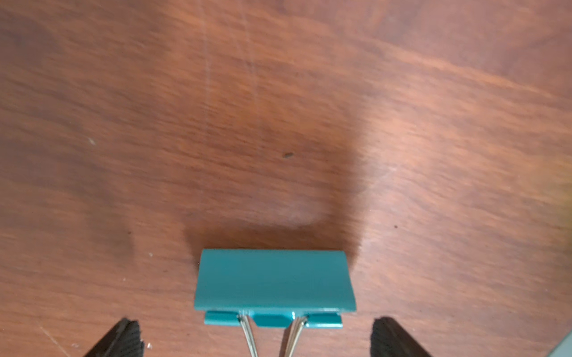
Question: Estimate depth: the spot at (369,235). No need to be exact. Spell it out.
Answer: four inches

Question: checking depth order, the spot at (476,293) or the spot at (86,6) nearer the camera?
Answer: the spot at (86,6)

Question: From where the camera is, is the spot at (453,176) the more distant one compared to the spot at (481,1)?
Answer: yes

Question: Find the depth of the spot at (358,141). No need to be exact. Spell it out.
Answer: four inches

Question: How far does the camera sit from the spot at (228,276)? No need to be exact. Spell it out.
Answer: four inches

